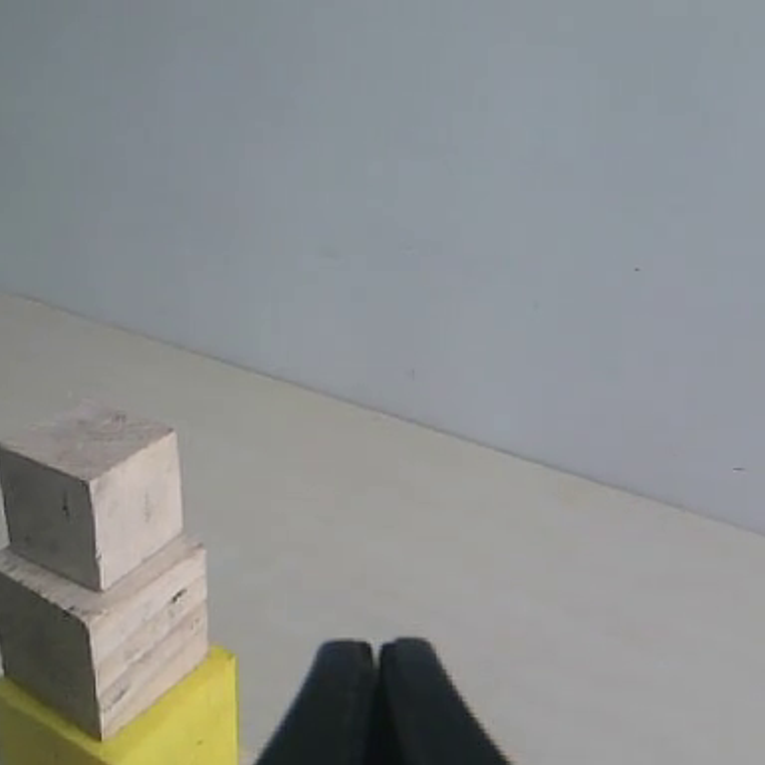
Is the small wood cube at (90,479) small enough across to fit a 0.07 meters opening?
Yes.

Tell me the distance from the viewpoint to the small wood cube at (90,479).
28.1 centimeters.

